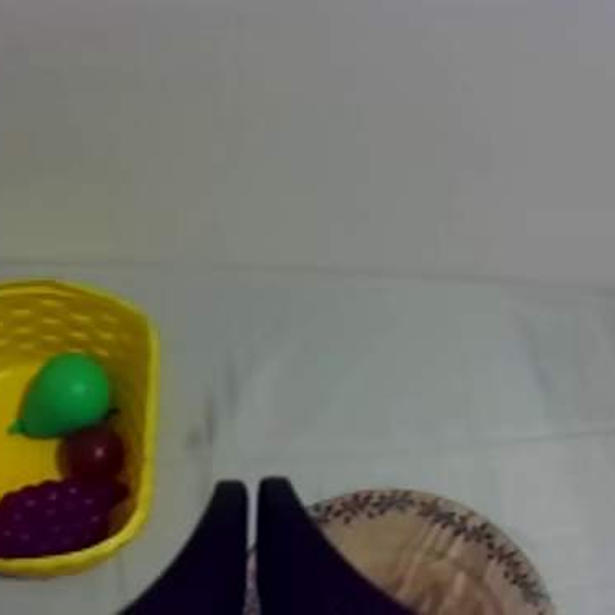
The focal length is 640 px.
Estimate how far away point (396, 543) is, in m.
0.535
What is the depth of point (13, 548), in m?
0.441
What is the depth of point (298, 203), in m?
0.635
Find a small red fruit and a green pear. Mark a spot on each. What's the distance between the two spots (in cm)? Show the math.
Small red fruit: pixel (94, 448), depth ≈ 50.1 cm
Green pear: pixel (64, 396), depth ≈ 51.7 cm
Gap in the image plane ≈ 5.0 cm
Depth gap = 51.7 - 50.1 = 1.6 cm
Distance = sqrt(gap in the image plane^2 + depth gap^2) = sqrt(5.0^2 + 1.6^2) = 5.2 cm
